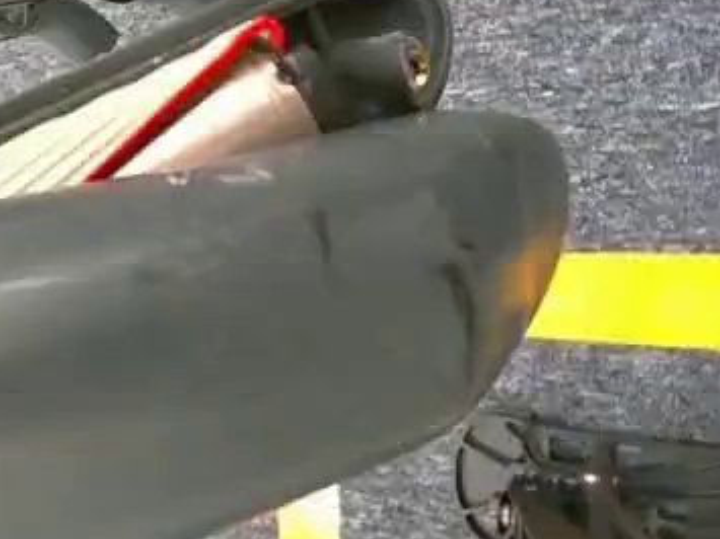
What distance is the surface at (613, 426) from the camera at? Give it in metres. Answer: I'd say 0.592 m.
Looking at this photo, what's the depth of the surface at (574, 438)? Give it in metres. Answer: 0.597 m from the camera.
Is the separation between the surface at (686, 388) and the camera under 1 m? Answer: yes
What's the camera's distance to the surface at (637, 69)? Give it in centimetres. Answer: Approximately 57.3 cm.
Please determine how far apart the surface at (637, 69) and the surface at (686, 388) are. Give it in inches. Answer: roughly 7.7 in
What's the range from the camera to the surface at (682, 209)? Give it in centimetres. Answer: That's 56.8 cm.
